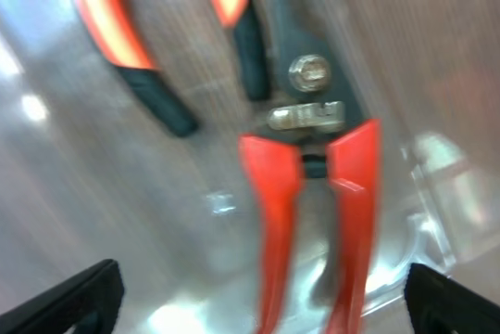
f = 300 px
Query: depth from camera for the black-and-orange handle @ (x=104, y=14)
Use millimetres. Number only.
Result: 99
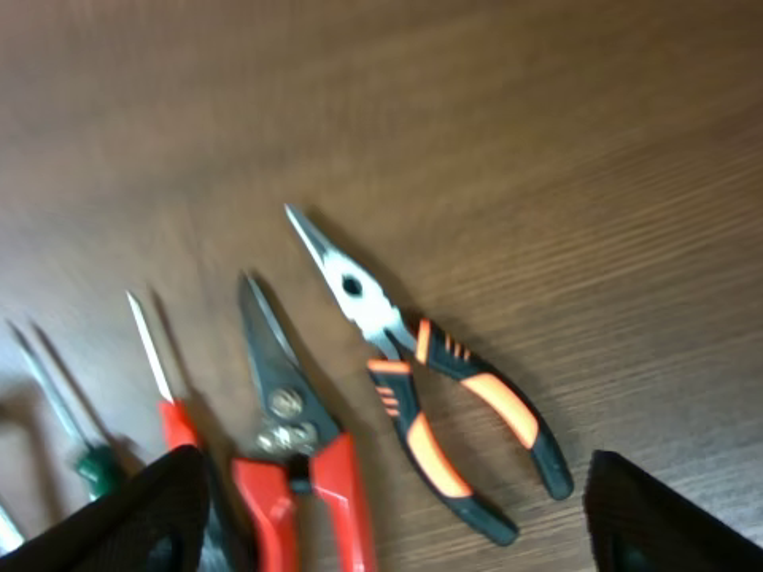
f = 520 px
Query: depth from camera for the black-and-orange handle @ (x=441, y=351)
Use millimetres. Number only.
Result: 208
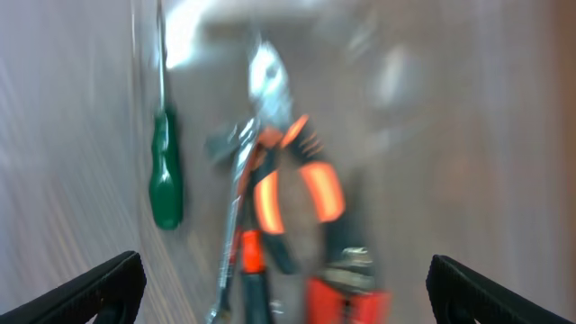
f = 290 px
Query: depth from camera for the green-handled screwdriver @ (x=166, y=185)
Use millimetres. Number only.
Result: 176
